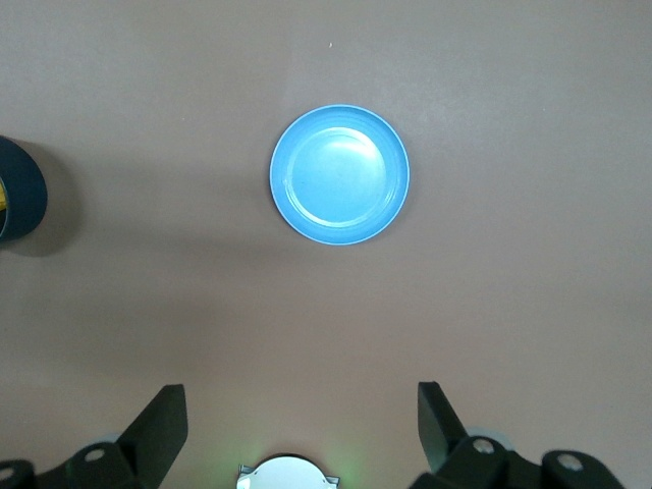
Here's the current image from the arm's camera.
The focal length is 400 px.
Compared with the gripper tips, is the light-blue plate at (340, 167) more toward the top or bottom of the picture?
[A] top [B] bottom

[A] top

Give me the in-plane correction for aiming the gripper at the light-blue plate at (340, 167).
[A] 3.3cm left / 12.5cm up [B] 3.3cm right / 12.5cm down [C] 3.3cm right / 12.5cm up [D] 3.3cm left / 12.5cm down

[C] 3.3cm right / 12.5cm up

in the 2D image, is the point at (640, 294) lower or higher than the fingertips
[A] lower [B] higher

[B] higher

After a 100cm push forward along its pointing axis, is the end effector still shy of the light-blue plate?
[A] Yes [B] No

[B] No

